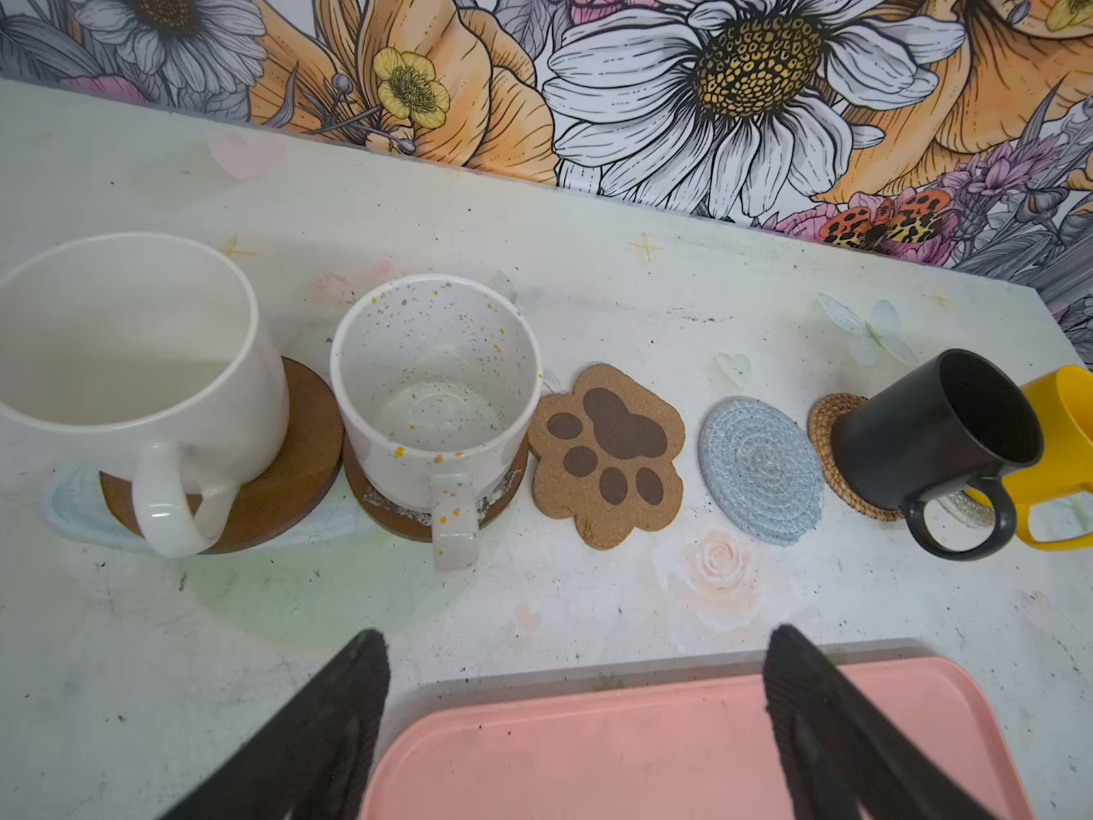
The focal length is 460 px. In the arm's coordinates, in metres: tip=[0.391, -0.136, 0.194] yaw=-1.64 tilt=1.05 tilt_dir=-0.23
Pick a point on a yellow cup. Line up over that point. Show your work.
Yellow cup: pixel (1076, 455)
Where the gripper would land: (483, 689)
Gap right in the picture ≈ 0.385 m
Gap up in the picture ≈ 0.127 m
Picture right, in the arm's axes = (cos(yaw), sin(yaw)) = (cos(-1.64), sin(-1.64)) = (-0.069, -0.998)
Picture up, in the arm's axes = (-sin(yaw), cos(yaw)) = (0.998, -0.069)
Move = gap right * picture right + gap up * picture up = 0.385 * (-0.069, -0.998) + 0.127 * (0.998, -0.069) = (0.100, -0.393) m
New position = tip + move = (0.391, -0.136) + (0.100, -0.393) = (0.491, -0.529) m
Distance to move = sqrt(0.100^2 + (-0.393)^2) = 0.406 m
Already lined up (within 0.02 m)? 0.406 >= 0.02, so no
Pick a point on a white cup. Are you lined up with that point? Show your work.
White cup: pixel (119, 356)
Where the gripper would land: (483, 689)
Gap right in the picture ≈ -0.177 m
Gap up in the picture ≈ 0.116 m
Picture right, in the arm's axes = (cos(yaw), sin(yaw)) = (cos(-1.64), sin(-1.64)) = (-0.069, -0.998)
Picture up, in the arm's axes = (-sin(yaw), cos(yaw)) = (0.998, -0.069)
Move = gap right * picture right + gap up * picture up = -0.177 * (-0.069, -0.998) + 0.116 * (0.998, -0.069) = (0.128, 0.169) m
New position = tip + move = (0.391, -0.136) + (0.128, 0.169) = (0.519, 0.033) m
Distance to move = sqrt(0.128^2 + 0.169^2) = 0.212 m
Lined up (within 0.02 m)? 0.212 >= 0.02, so no
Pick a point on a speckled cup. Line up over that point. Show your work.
Speckled cup: pixel (438, 383)
Where the gripper would land: (483, 689)
Gap right in the picture ≈ -0.046 m
Gap up in the picture ≈ 0.152 m
Picture right, in the arm's axes = (cos(yaw), sin(yaw)) = (cos(-1.64), sin(-1.64)) = (-0.069, -0.998)
Picture up, in the arm's axes = (-sin(yaw), cos(yaw)) = (0.998, -0.069)
Move = gap right * picture right + gap up * picture up = -0.046 * (-0.069, -0.998) + 0.152 * (0.998, -0.069) = (0.155, 0.035) m
New position = tip + move = (0.391, -0.136) + (0.155, 0.035) = (0.546, -0.101) m
Distance to move = sqrt(0.155^2 + 0.035^2) = 0.159 m
Already lined up (within 0.02 m)? 0.159 >= 0.02, so no
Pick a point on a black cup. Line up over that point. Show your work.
Black cup: pixel (935, 432)
Where the gripper would land: (483, 689)
Gap right in the picture ≈ 0.268 m
Gap up in the picture ≈ 0.131 m
Picture right, in the arm's axes = (cos(yaw), sin(yaw)) = (cos(-1.64), sin(-1.64)) = (-0.069, -0.998)
Picture up, in the arm's axes = (-sin(yaw), cos(yaw)) = (0.998, -0.069)
Move = gap right * picture right + gap up * picture up = 0.268 * (-0.069, -0.998) + 0.131 * (0.998, -0.069) = (0.112, -0.277) m
New position = tip + move = (0.391, -0.136) + (0.112, -0.277) = (0.503, -0.413) m
Distance to move = sqrt(0.112^2 + (-0.277)^2) = 0.299 m
Already lined up (within 0.02 m)? 0.299 >= 0.02, so no
